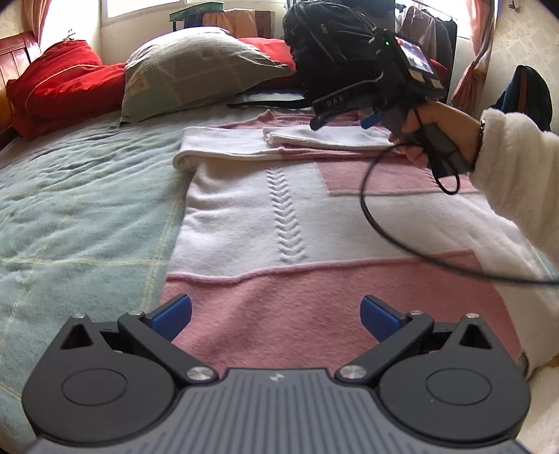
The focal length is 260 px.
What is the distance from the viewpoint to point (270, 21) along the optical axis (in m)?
1.38

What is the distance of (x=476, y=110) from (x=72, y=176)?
2.39m

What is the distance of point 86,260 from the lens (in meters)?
0.20

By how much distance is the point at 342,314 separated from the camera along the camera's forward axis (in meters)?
0.17

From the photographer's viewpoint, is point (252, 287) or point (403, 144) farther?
point (403, 144)

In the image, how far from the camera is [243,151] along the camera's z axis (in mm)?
337

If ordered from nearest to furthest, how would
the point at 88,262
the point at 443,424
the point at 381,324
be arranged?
the point at 443,424 → the point at 381,324 → the point at 88,262

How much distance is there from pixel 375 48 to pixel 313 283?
0.27 metres

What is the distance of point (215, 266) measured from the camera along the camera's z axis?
20.1cm

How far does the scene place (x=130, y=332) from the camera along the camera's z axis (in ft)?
0.25

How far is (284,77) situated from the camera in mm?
630

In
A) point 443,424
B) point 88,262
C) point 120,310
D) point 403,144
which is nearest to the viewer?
point 443,424

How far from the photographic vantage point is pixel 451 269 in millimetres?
203

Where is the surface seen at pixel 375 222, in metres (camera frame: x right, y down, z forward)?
(0.098, -0.012, 0.246)

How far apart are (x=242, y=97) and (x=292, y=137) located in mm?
347

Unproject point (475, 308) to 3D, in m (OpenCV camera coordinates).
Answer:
(0.174, 0.064, 0.172)

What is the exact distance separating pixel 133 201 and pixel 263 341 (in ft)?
0.74

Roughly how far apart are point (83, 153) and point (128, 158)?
151 millimetres

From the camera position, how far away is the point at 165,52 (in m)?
0.55

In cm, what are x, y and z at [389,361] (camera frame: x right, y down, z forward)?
(3.2, 3.6, 6.3)

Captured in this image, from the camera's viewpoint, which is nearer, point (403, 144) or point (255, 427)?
point (255, 427)

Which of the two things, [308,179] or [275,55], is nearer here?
[308,179]

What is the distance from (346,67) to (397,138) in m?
0.36
